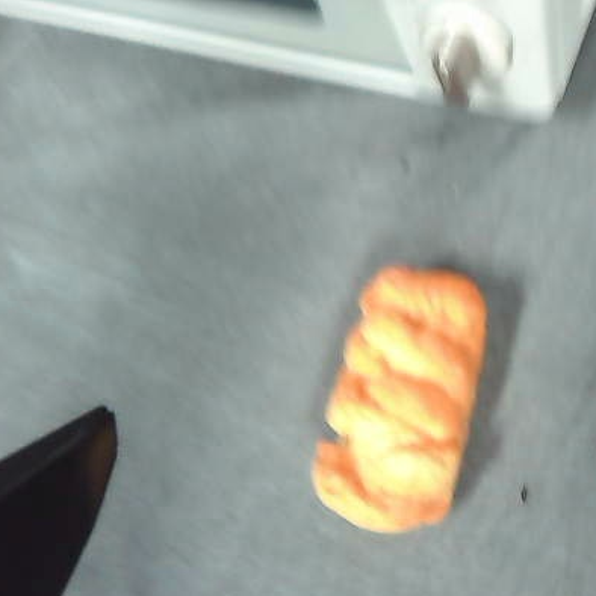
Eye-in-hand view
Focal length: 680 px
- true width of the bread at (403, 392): 5.8 cm.
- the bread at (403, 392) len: 10.8 cm.
